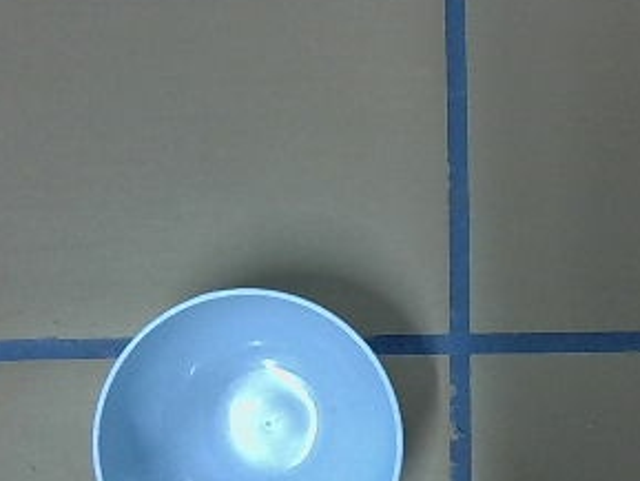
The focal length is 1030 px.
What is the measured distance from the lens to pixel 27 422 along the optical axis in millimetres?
527

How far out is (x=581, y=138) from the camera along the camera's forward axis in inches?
19.34

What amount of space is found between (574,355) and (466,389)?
2.18 inches

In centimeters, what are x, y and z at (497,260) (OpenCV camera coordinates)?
(8.7, 1.0, 49.6)

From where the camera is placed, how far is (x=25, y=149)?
528 mm

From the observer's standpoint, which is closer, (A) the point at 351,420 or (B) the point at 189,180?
(A) the point at 351,420

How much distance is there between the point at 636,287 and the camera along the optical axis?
48.6 cm

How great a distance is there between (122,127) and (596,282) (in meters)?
0.25

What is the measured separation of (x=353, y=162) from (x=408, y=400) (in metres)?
0.12

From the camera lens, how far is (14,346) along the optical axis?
0.53m

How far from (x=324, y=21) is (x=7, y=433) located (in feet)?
0.85

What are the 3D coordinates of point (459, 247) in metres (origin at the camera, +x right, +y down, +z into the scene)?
(0.068, 0.003, 0.499)

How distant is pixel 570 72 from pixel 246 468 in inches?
9.83

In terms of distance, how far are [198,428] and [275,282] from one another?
80 mm

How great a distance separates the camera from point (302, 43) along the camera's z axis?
51.1 cm

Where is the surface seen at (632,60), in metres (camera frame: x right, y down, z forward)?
(0.151, -0.087, 0.489)

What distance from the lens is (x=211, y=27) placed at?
0.52m

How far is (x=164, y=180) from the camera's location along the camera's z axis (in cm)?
51.9

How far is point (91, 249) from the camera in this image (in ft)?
1.72
